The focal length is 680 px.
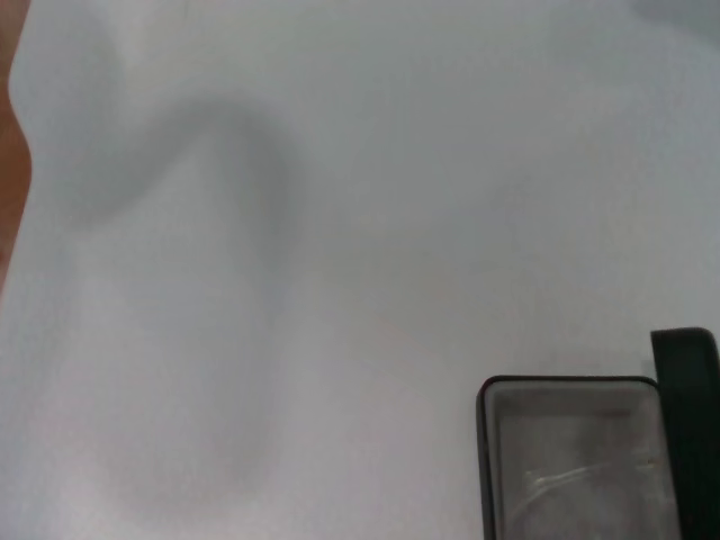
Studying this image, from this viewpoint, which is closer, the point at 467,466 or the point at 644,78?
the point at 467,466

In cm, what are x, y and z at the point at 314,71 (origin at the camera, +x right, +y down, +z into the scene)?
(-2.6, -9.8, 33.2)

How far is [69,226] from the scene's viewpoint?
30.0 cm

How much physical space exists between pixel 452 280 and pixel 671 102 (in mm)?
138

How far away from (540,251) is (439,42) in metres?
0.120

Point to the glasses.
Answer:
(563, 478)

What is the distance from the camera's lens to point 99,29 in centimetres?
33.9

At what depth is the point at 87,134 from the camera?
0.317m

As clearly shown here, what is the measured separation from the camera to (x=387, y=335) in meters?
0.283

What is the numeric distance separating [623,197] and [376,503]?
0.560ft

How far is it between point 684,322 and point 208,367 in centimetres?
19.6

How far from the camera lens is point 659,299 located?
0.287m

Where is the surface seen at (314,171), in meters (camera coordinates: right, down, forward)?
(-0.024, -0.047, 0.312)

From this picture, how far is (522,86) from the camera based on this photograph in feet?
1.084

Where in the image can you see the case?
(486,451)

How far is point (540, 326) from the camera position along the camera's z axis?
0.936 ft

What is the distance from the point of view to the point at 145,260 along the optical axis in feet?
0.966

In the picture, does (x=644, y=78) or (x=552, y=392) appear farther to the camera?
(x=644, y=78)
